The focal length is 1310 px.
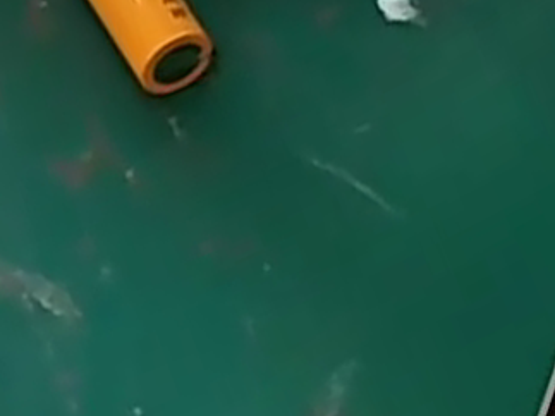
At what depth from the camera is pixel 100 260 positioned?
0.333 meters

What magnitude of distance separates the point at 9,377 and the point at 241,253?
6.7cm

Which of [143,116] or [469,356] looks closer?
[469,356]

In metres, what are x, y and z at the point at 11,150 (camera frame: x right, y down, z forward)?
(-0.072, -0.016, 0.351)

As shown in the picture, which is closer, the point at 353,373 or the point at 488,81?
the point at 353,373

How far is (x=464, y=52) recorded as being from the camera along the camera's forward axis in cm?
37.5

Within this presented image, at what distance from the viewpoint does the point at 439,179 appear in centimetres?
35.1

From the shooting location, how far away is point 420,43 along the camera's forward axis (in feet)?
1.230

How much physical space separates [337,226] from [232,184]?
30mm

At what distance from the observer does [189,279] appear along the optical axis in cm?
33.1

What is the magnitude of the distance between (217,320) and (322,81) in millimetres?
79

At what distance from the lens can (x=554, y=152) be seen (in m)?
0.357

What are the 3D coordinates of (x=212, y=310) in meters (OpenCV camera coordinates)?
(-0.016, 0.025, 0.327)

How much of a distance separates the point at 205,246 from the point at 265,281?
0.060 feet

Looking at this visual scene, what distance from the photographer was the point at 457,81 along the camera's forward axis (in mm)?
369

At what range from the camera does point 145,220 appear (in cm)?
34.0

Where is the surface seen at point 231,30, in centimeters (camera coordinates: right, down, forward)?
(-1.3, -4.9, 37.0)

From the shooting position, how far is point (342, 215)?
0.342 metres

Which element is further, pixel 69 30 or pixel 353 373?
pixel 69 30

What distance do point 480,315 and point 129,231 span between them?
9.1 cm
